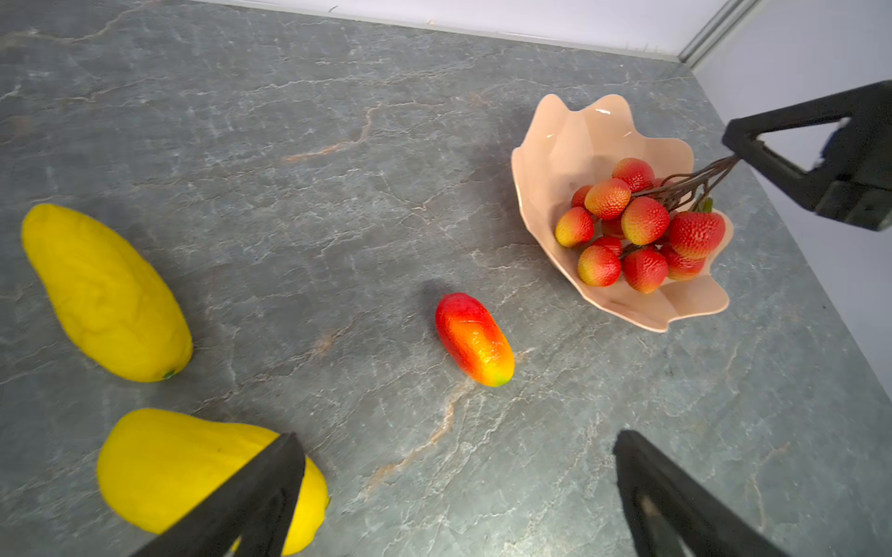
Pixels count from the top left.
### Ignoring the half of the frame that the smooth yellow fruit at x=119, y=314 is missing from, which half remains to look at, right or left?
Left

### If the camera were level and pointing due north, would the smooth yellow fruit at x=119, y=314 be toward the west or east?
West

